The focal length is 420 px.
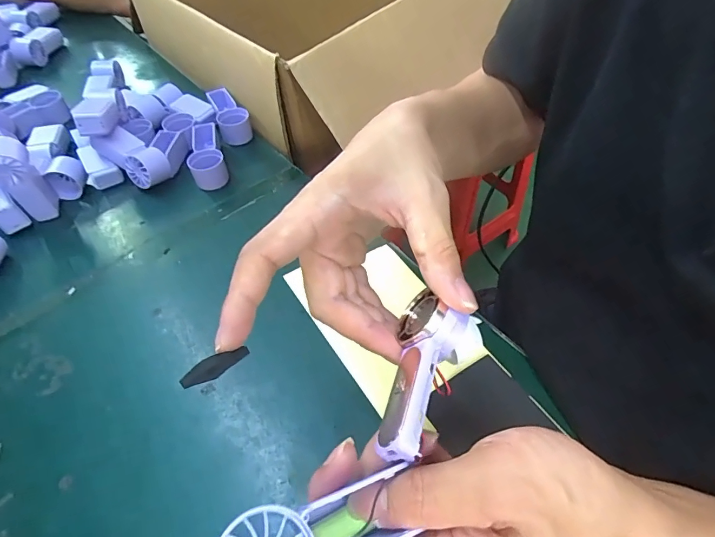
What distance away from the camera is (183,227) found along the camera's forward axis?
0.462 metres

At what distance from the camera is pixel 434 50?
59.7cm

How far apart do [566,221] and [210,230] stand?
34.9 centimetres

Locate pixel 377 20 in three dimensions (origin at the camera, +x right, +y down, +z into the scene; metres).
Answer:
(0.024, -0.292, 0.494)

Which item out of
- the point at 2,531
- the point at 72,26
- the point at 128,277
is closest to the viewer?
the point at 2,531

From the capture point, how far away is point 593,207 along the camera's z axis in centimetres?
29.0

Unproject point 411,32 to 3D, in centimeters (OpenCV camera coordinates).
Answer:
(7.1, -30.8, 55.0)

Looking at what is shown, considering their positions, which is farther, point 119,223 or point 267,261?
point 119,223

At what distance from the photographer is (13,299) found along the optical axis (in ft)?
1.336

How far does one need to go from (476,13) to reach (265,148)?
0.360 meters

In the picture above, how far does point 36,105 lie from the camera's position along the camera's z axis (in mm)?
591

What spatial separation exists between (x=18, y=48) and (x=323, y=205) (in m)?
0.836

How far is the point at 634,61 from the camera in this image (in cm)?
22.5

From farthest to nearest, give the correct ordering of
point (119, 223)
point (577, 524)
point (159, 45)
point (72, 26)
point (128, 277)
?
1. point (72, 26)
2. point (159, 45)
3. point (119, 223)
4. point (128, 277)
5. point (577, 524)

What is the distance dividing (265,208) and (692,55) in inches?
15.08

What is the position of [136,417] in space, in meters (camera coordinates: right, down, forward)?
(-0.175, 0.117, 0.332)

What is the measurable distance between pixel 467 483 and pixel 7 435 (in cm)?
35.8

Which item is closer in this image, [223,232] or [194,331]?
[194,331]

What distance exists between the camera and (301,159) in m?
0.557

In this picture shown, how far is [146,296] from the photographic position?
0.405 m

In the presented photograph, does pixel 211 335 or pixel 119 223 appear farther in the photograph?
pixel 119 223

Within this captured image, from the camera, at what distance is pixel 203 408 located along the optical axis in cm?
33.5

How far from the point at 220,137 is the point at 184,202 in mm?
113
